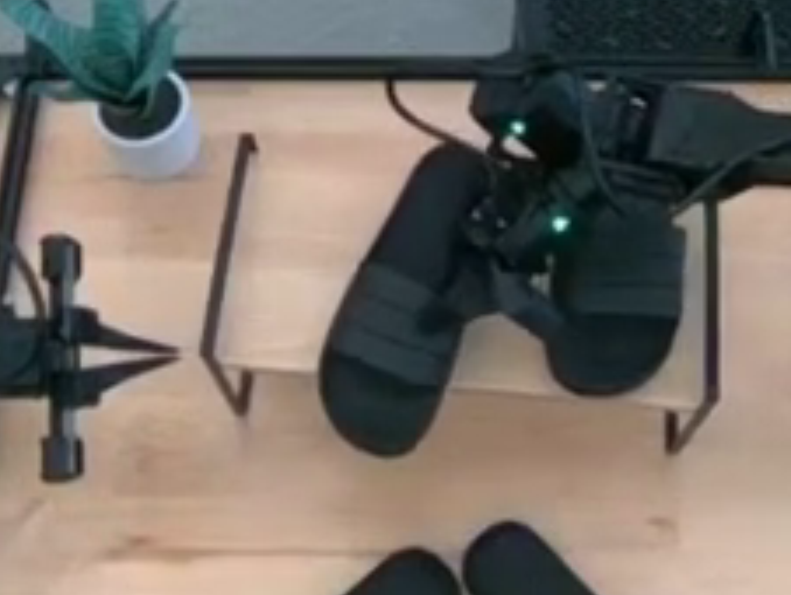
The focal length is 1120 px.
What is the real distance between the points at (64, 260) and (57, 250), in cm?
0.9
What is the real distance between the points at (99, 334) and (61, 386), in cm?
4.6
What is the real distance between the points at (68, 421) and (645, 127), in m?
0.47
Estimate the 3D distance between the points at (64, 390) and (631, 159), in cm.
43.8
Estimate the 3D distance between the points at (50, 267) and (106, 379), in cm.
9.2
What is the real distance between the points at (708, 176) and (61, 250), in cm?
46.1
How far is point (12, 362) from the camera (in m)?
0.75
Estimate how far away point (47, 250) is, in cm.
81.4
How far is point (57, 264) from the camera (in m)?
0.81
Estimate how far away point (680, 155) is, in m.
0.72
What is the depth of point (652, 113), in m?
0.75
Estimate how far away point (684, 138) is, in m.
0.73
